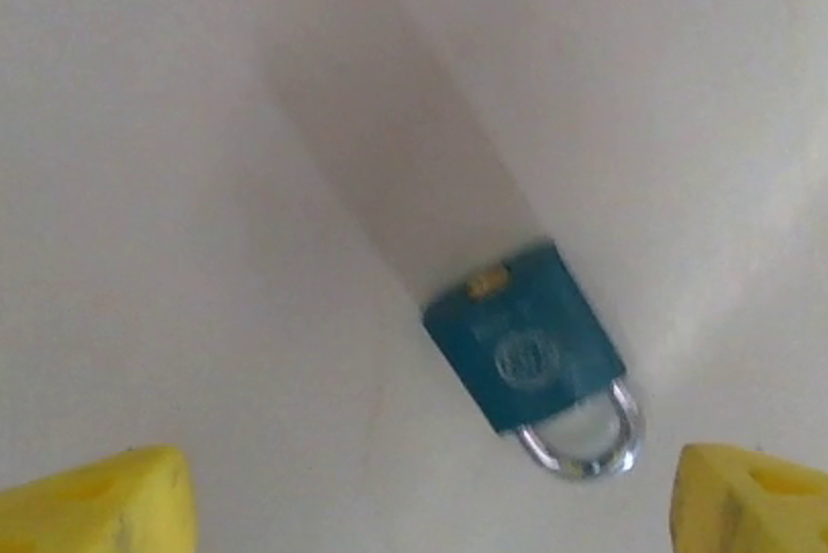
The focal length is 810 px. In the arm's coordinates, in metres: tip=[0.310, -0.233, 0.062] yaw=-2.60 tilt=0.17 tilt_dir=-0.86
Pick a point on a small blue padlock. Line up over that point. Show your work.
Small blue padlock: pixel (525, 354)
Going straight down, the gripper lands at: (437, 352)
Gap right in the picture ≈ 0.014 m
Gap up in the picture ≈ 0.000 m
Picture right, in the arm's axes = (cos(yaw), sin(yaw)) = (cos(-2.60), sin(-2.60)) = (-0.857, -0.516)
Picture up, in the arm's axes = (-sin(yaw), cos(yaw)) = (0.516, -0.857)
Move = gap right × picture right + gap up × picture up = 0.014 × (-0.857, -0.516) + 0.000 × (0.516, -0.857) = (-0.012, -0.007) m
New position = tip + move = (0.310, -0.233) + (-0.012, -0.007) = (0.298, -0.240) m
Length of the move = √((-0.012)² + (-0.007)²) = 0.014 m
Lined up already (within 0.02 m)? 0.014 < 0.02, so yes
